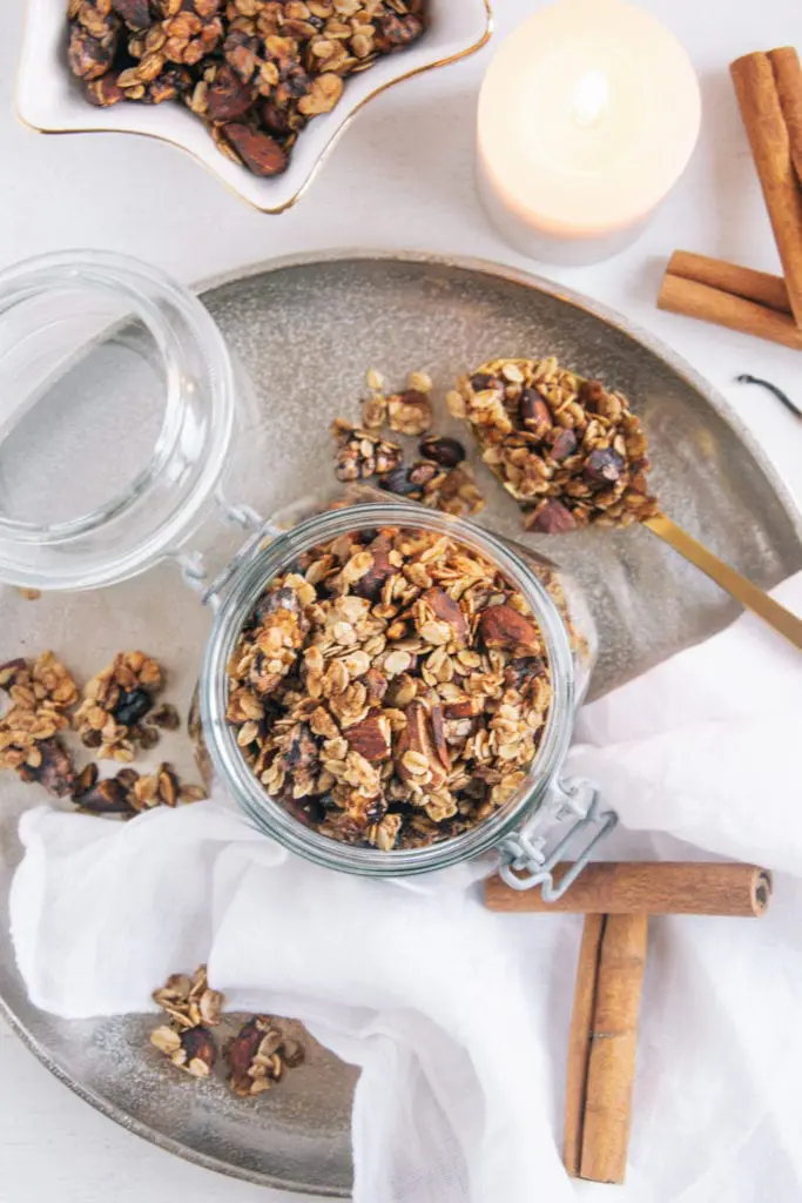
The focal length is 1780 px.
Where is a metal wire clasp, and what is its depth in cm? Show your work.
Pixel: (534, 845)
Endpoints: (511, 887), (598, 787)
Span in the image = sqrt((598 - 511)**2 + (887 - 787)**2) = 133 px
Physical span ~ 3.4 cm
Depth = focal length * physical span / span in the image = 1780 * 3.4 / 133 = 45.5 cm
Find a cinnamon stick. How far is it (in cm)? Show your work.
Pixel: (646, 889)
Endpoints: (485, 894), (770, 887)
Span in the image = sqrt((770 - 485)**2 + (894 - 887)**2) = 285 px
Physical span ~ 7.5 cm
Depth = focal length * physical span / span in the image = 1780 * 7.5 / 285 = 46.8 cm
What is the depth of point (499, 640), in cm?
43.7
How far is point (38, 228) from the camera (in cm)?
52.1
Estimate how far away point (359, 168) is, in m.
0.516
